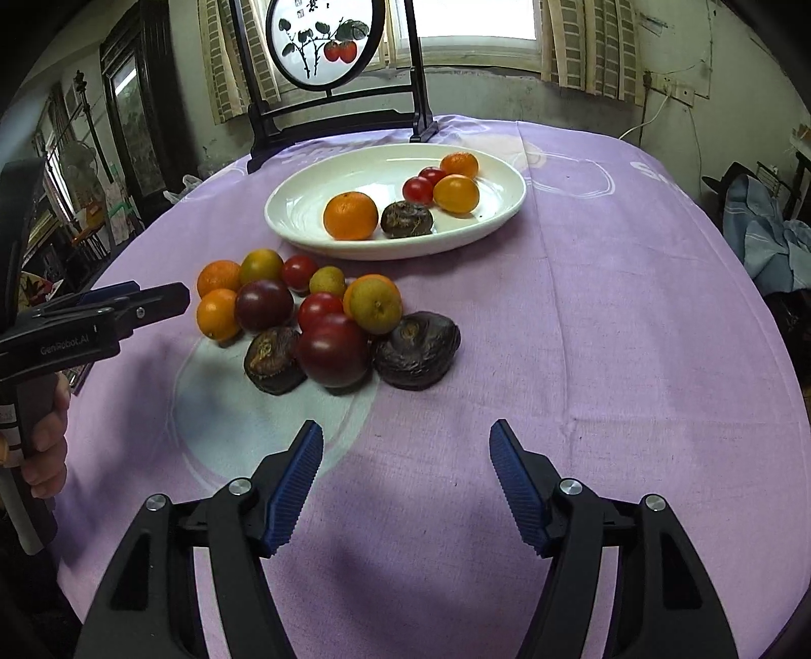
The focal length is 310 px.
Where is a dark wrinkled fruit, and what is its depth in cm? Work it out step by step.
Pixel: (415, 355)
Endpoints: (385, 381), (451, 321)
Span in pixels = sqrt((451 - 385)^2 + (381 - 321)^2) = 89 px
Real span ≈ 4.5 cm
Depth = focal length * real span / span in pixels = 310 * 4.5 / 89 = 15.7 cm
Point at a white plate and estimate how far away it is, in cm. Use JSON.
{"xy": [378, 172], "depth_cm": 34.0}
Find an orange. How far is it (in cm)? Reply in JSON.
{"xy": [350, 214], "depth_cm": 22.1}
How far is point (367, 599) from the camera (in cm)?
9.8
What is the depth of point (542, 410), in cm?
14.5
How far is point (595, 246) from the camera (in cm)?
22.2
